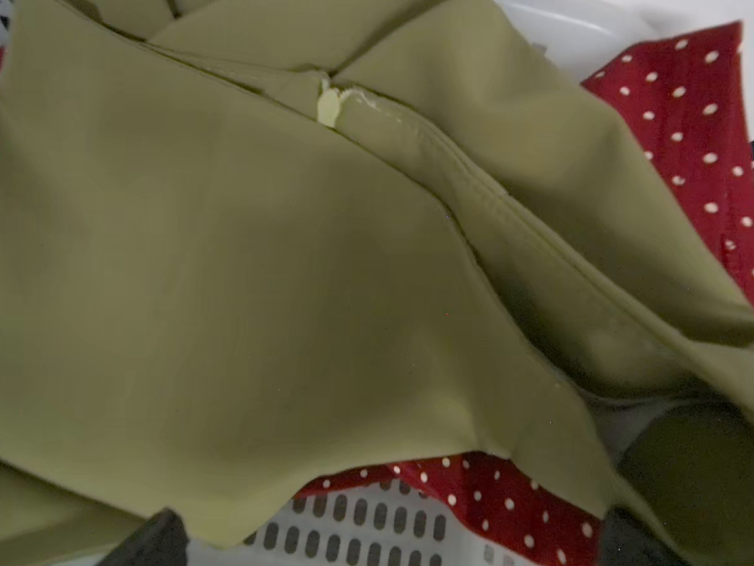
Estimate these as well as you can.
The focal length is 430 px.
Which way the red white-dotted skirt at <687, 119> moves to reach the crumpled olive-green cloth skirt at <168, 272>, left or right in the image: left.
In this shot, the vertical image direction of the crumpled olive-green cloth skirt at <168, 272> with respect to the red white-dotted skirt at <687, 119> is down.
